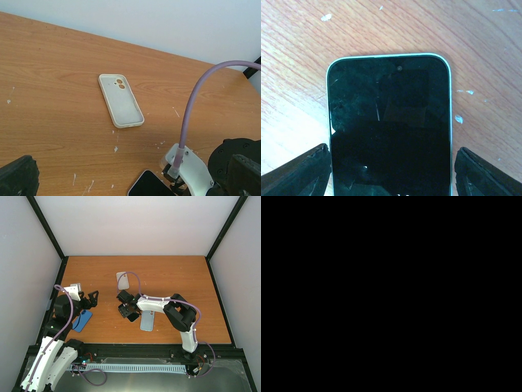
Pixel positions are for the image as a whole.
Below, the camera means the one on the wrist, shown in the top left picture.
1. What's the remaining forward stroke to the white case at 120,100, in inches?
14.2 in
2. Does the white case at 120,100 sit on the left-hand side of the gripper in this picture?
yes
